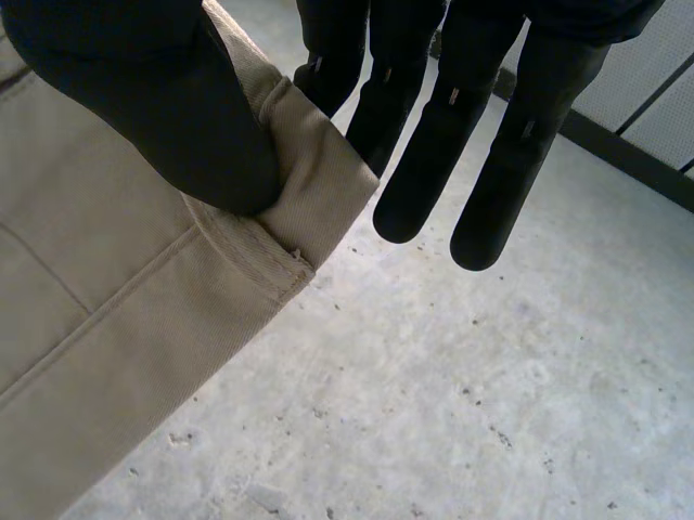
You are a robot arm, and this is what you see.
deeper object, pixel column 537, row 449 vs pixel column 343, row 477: pixel column 537, row 449
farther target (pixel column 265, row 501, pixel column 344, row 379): pixel column 344, row 379
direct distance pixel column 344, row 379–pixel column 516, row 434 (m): 0.23
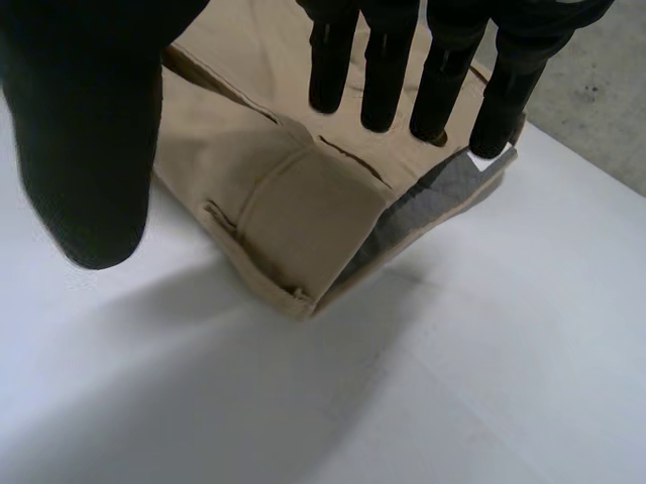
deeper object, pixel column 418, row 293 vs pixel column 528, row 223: pixel column 528, row 223
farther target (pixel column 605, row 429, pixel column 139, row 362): pixel column 605, row 429
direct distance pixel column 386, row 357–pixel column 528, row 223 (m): 0.20
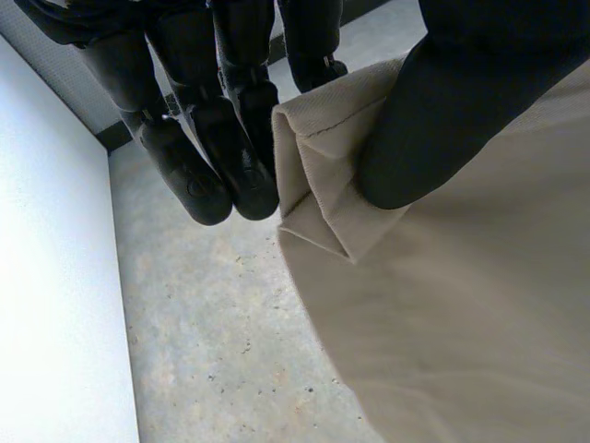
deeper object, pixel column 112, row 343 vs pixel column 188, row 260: pixel column 188, row 260
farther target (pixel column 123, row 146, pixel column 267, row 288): pixel column 123, row 146
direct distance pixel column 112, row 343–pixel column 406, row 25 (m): 1.44
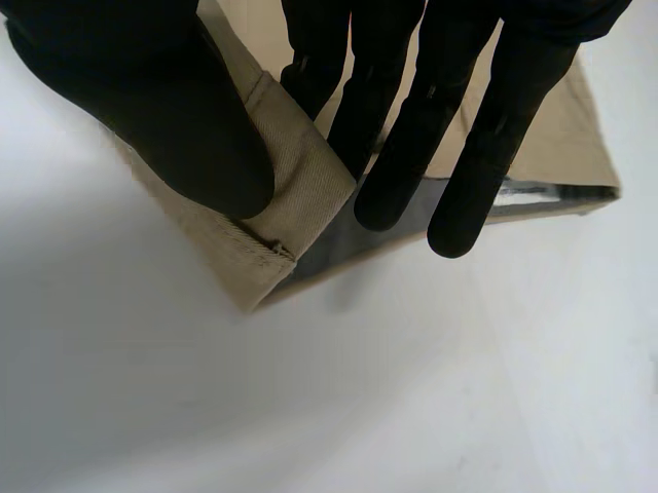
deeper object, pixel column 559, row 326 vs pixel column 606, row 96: pixel column 606, row 96
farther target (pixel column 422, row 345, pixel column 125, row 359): pixel column 422, row 345
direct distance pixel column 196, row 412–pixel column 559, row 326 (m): 0.22
